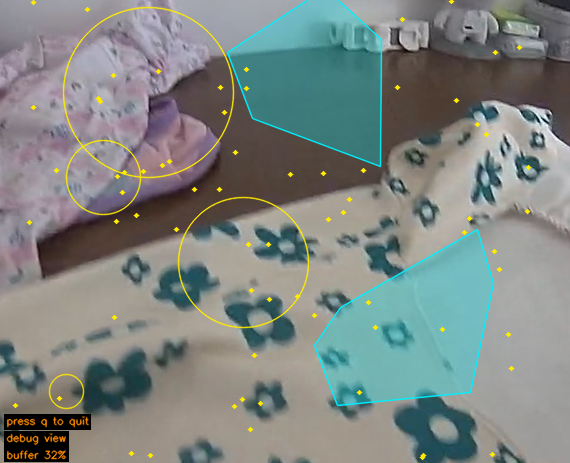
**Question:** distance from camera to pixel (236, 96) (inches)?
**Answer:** 20.4 inches

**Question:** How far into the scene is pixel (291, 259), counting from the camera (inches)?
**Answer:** 11.3 inches

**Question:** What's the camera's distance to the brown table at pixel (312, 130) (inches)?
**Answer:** 17.7 inches

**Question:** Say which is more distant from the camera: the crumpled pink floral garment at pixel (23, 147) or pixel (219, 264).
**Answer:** The crumpled pink floral garment at pixel (23, 147)

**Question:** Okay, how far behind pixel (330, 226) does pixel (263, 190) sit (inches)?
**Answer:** 2.0 inches

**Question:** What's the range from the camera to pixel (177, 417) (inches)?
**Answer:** 8.1 inches

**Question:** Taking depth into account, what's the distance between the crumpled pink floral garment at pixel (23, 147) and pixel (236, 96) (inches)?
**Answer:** 7.6 inches

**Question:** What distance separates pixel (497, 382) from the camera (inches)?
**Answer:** 8.7 inches

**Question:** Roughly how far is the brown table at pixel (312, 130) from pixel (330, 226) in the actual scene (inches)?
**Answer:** 6.0 inches

